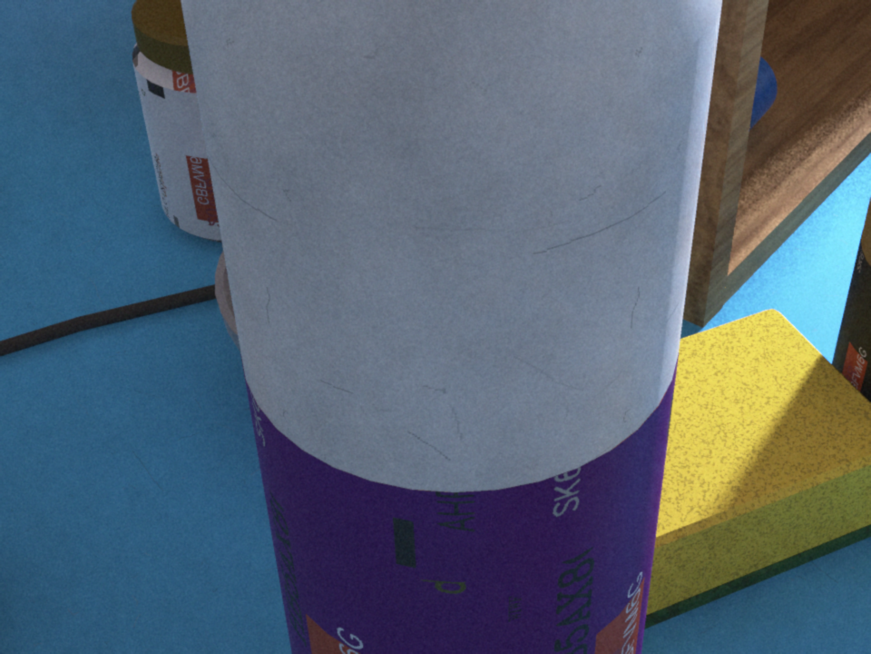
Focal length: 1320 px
Prompt: What is the true 3D distance from the surface at (344,24) to the surface at (786,554)? Answer in cm.
Response: 27.5

Prompt: How far into the scene is the surface at (821,145), counting from the camera? Answer in cm.
Response: 56.2

Prompt: what depth is the surface at (745,556) at
Answer in cm.
Response: 39.4

Prompt: I'm trying to figure out if the surface at (172,501) or the surface at (344,24) is closer to the camera. Which?
Response: surface at (344,24)

Prompt: Could you work out the distance between the surface at (821,145) and the surface at (695,230)? Answer in cm.
Response: 12.1

Prompt: Please determine whether the surface at (786,554) is closer to the camera than the surface at (532,136).
Response: No

Prompt: Q: distance between the surface at (745,556) and the surface at (172,501)? Answer in cm.
Response: 18.7

